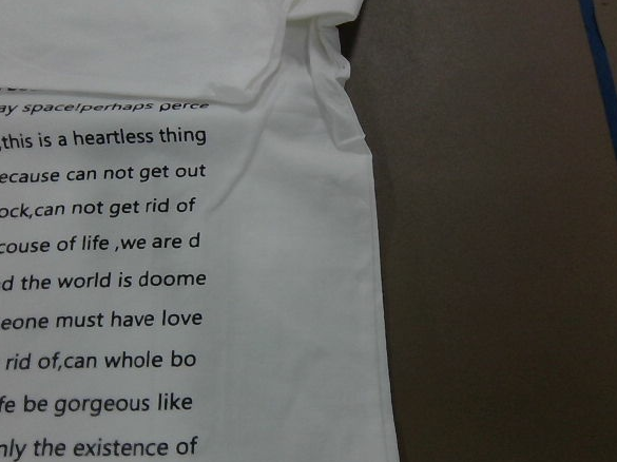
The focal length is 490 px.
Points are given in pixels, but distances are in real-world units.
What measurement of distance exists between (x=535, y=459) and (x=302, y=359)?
0.130 m

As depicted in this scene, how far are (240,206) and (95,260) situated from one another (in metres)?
0.090

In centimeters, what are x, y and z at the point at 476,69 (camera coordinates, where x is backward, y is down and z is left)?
(-31.5, -10.5, -10.9)

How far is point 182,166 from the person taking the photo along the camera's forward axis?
300 mm

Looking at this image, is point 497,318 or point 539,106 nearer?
point 497,318

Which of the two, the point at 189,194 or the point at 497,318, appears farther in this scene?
the point at 189,194

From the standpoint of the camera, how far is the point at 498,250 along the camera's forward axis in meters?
0.281

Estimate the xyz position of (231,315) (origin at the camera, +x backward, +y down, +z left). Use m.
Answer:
(-0.273, 0.048, 0.043)

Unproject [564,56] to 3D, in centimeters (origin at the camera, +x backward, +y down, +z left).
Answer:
(-31.5, -11.4, -16.7)

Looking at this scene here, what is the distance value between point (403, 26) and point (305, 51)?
69mm

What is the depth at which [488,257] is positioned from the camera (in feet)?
0.919

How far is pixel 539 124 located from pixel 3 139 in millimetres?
335

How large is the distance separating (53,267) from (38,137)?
8.5 cm

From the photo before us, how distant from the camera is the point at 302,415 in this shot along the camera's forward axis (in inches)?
10.13

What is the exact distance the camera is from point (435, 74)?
31.5 centimetres

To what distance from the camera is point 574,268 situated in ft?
0.908

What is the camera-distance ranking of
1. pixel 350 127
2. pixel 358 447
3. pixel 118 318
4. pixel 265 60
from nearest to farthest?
pixel 358 447 < pixel 118 318 < pixel 350 127 < pixel 265 60

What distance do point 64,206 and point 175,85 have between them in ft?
0.336

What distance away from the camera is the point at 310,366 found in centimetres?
26.4

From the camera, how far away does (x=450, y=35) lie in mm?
323

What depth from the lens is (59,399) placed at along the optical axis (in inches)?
10.36

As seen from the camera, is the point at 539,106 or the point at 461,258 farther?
the point at 539,106

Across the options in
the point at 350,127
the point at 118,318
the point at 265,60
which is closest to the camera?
the point at 118,318
